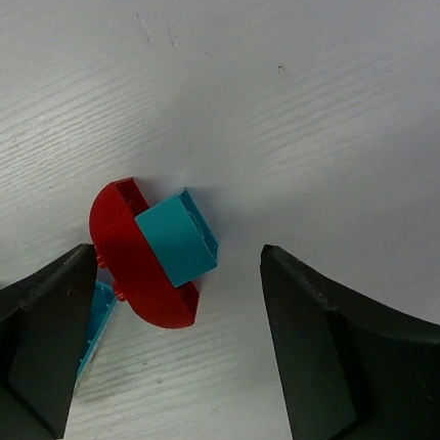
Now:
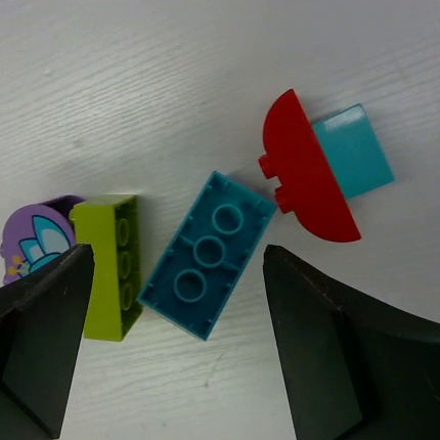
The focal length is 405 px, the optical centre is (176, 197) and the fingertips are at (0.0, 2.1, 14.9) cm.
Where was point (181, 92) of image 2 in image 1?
[28, 177]
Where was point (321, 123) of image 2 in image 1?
[145, 213]
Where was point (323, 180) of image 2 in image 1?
[151, 270]
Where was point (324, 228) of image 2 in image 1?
[159, 316]
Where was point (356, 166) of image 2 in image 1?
[181, 255]
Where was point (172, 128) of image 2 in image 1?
[23, 213]
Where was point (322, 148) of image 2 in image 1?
[147, 239]
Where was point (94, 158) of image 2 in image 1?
out of view
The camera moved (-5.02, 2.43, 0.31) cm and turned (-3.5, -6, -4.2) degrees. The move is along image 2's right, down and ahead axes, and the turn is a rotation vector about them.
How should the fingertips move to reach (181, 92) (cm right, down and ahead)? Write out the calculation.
In image 1: (28, 177)
Lens distortion: small
With the camera's turn undone = (28, 177) rotated by (3.5, 6, 4.2) degrees = (76, 144)
Disparity in x = 76 - 181 = -105 px
Pixels from centre = 76 - 176 = -100 px
Depth = (focal length · move right - pixels from centre · move ahead) / disparity = (405 · (-5.02) - (-100) · 0.31) / (-105) = (-2033.1 - (-31)) / (-105) = -2002.1 / (-105) = 19.1 cm
Right of the camera = (x - centre x) · depth / focal length = (181 - 176) · 19.1 / 405 = 0.2 cm
Down from the camera = (y - centre y) · depth / focal length = (92 - 197) · 19.1 / 405 = -5.0 cm
From the fingertips = (right, down, depth) - fingertips = (0.2, -5.0, 19.1) - (0.0, 2.1, 14.9) = (0.2, -7.1, 4.2) cm
Would closing now pinch that exact spot? no
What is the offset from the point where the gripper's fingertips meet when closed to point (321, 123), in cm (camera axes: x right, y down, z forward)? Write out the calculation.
In image 1: (145, 213)
Lens distortion: small
With the camera's turn undone = (145, 213) rotated by (3.5, 6, 4.2) degrees = (187, 187)
Disparity in x = 187 - 321 = -134 px
Pixels from centre = 187 - 176 = 11 px
Depth = (focal length · move right - pixels from centre · move ahead) / disparity = (405 · (-5.02) - 11 · 0.31) / (-134) = (-2033.1 - 3.41) / (-134) = -2036.51 / (-134) = 15.2 cm
Right of the camera = (x - centre x) · depth / focal length = (321 - 176) · 15.2 / 405 = 5.4 cm
Down from the camera = (y - centre y) · depth / focal length = (123 - 197) · 15.2 / 405 = -2.8 cm
From the fingertips = (right, down, depth) - fingertips = (5.4, -2.8, 15.2) - (0.0, 2.1, 14.9) = (5.4, -4.9, 0.3) cm
Would closing now pinch that exact spot? no
